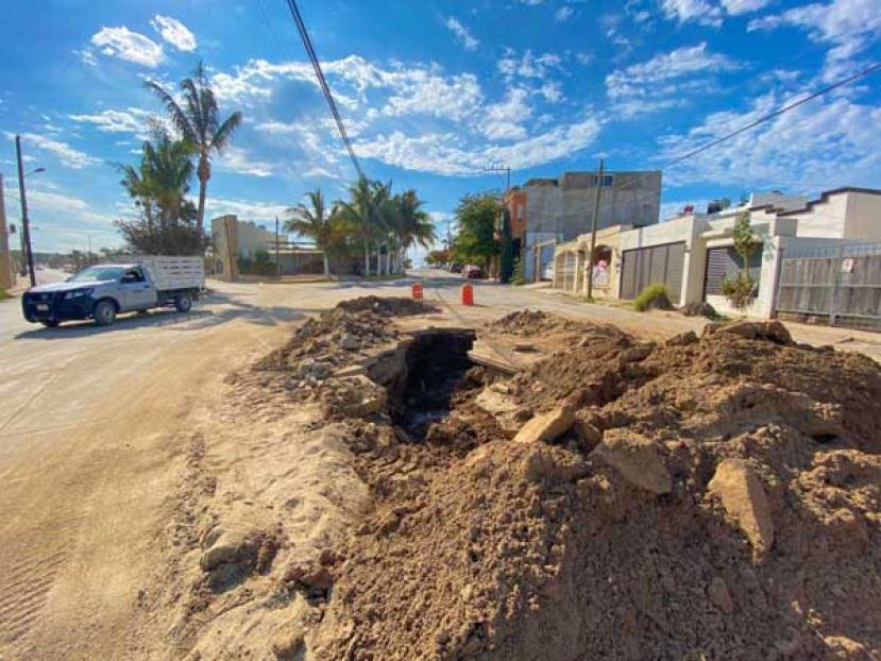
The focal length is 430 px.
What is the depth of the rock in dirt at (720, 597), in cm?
209.4
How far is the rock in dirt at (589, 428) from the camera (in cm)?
300.2
